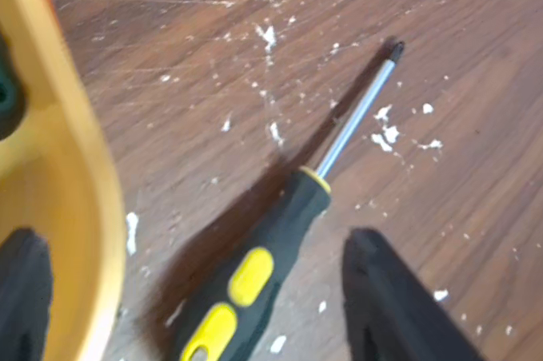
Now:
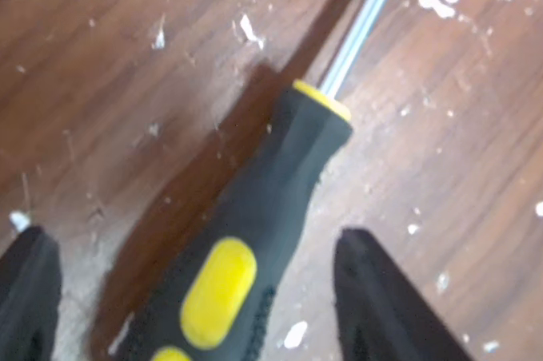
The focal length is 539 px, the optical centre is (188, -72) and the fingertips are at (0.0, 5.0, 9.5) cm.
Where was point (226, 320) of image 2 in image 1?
[254, 294]
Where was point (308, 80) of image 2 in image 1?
[307, 167]
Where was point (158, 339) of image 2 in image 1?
[213, 299]
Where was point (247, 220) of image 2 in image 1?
[269, 241]
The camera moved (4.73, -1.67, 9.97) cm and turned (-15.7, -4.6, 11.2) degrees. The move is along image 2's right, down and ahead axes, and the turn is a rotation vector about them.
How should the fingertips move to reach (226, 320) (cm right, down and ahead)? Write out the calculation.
Same point in image 1: (254, 294)
Lens distortion: small
Corrected for the turn = (254, 294) rotated by (15.7, 4.6, -11.2) degrees = (336, 92)
Parallax in y = 92 - 320 = -228 px
Pixels from centre = 92 - (-72) = 164 px
Depth = (focal length * move down - pixels from centre * move ahead) / parallax = (539 * (-1.67) - 164 * 9.97) / (-228) = (-900.13 - 1635.08) / (-228) = -2535.21 / (-228) = 11.1 cm
Right of the camera ~ 0.8 cm
Down from the camera ~ 7.5 cm
Offset = (right, down, depth) - fingertips = (0.8, 7.5, 11.1) - (0.0, 5.0, 9.5) = (0.8, 2.5, 1.6) cm
Between the fingers? no
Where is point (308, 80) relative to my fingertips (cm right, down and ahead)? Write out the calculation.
Same point in image 1: (307, 167)
Lens distortion: small, but non-square pixels can throw off triangulation
Estimated depth ~ 13.4 cm
Right of the camera ~ 3.0 cm
Down from the camera ~ 3.5 cm
Offset = (right, down, depth) - fingertips = (3.0, 3.5, 13.4) - (0.0, 5.0, 9.5) = (3.0, -1.5, 3.9) cm
Between the fingers? no
